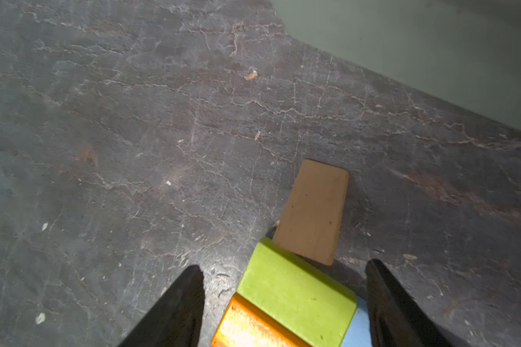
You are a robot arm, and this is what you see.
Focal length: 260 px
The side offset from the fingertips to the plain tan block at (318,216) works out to 1.9 centimeters right.
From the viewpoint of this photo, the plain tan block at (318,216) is 14.2 centimeters away.
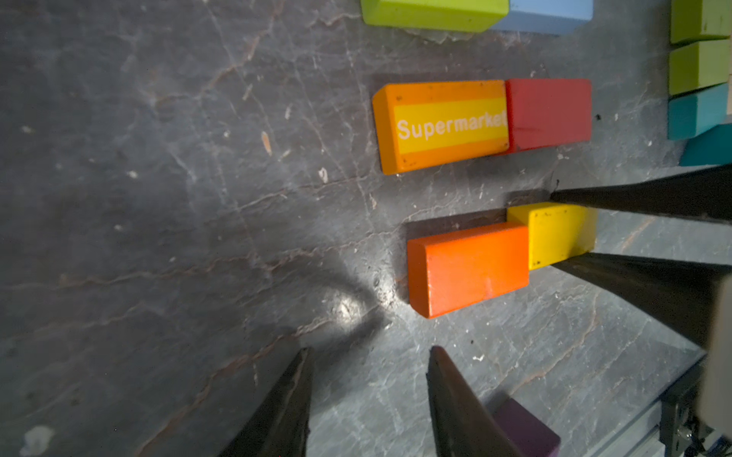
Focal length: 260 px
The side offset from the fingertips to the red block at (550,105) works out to 8.6 centimeters right.
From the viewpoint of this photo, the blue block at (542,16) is 11.6 centimeters away.
